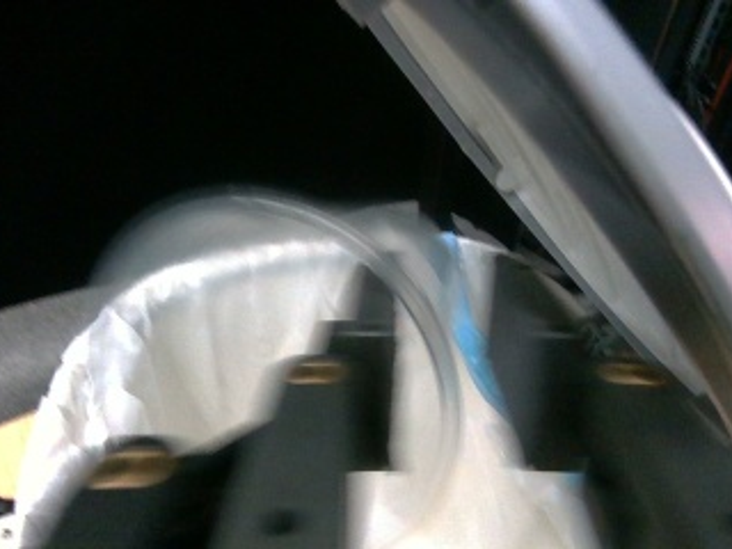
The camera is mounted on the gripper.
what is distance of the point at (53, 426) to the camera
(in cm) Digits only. 15.8
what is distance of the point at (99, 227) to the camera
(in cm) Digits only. 134.0
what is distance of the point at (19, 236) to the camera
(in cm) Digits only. 126.0
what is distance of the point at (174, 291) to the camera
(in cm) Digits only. 22.3
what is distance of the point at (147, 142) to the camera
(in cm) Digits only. 125.9
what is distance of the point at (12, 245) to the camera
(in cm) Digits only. 126.6
